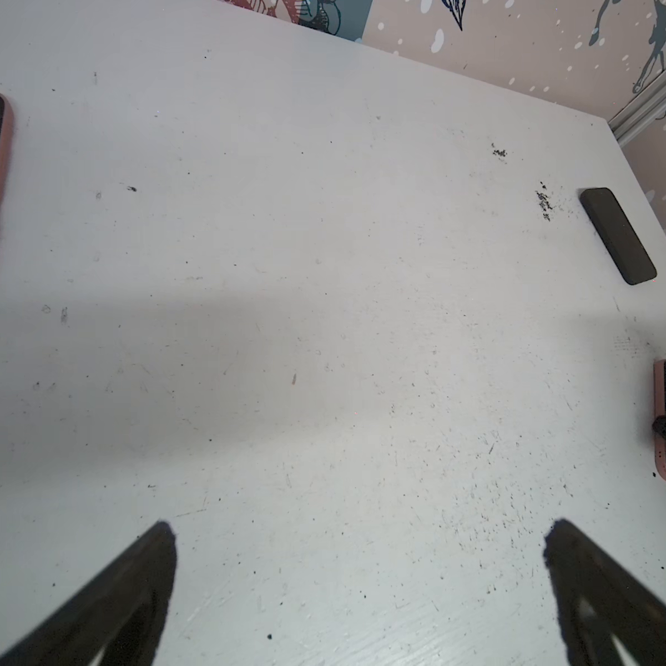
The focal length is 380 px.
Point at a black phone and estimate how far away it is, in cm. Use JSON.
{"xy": [616, 235], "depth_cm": 55.1}
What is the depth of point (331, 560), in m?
0.255
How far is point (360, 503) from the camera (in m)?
0.276
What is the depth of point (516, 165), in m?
0.538
